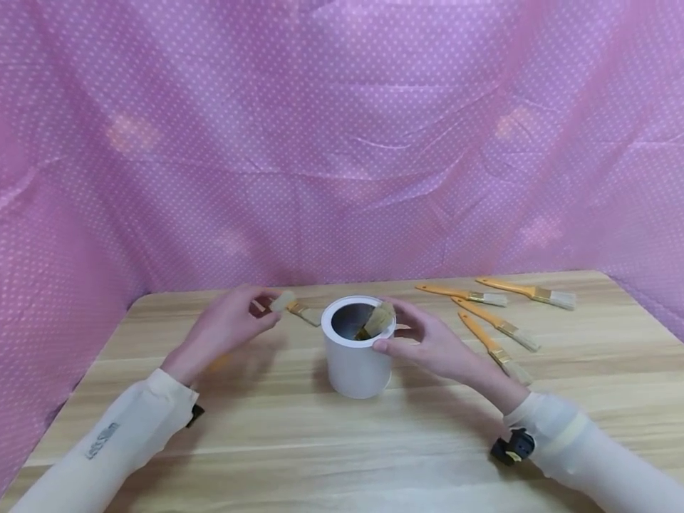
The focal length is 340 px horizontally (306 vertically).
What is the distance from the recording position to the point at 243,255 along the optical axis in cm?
68.5

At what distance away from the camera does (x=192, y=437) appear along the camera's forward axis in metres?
0.470

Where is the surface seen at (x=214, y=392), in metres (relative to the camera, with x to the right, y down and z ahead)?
(-0.193, 0.229, 0.527)

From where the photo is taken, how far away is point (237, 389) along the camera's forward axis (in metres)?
0.531

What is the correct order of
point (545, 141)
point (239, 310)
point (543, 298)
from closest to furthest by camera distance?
point (239, 310) < point (545, 141) < point (543, 298)

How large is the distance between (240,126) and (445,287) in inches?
19.81

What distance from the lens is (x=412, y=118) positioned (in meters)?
0.490

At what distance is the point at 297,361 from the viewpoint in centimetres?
57.3

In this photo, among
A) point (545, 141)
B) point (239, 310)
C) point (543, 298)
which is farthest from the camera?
point (543, 298)

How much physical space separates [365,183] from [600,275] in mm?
567

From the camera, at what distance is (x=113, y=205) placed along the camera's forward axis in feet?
1.963

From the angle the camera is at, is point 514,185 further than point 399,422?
Yes

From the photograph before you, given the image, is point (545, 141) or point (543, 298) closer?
point (545, 141)

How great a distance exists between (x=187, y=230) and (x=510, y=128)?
58.9 centimetres

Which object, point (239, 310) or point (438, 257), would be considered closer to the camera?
point (239, 310)

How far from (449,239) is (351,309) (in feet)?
0.982

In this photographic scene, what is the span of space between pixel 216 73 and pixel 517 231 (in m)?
0.594

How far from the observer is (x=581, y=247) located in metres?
0.708

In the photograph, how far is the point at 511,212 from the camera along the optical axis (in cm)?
62.9

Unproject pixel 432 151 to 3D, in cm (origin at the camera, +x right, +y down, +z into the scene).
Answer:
(14.1, -18.2, 53.0)

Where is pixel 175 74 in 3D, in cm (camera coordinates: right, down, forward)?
(-21.8, -26.4, 45.7)

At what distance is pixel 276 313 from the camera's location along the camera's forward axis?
0.496m

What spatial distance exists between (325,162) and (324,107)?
90 mm
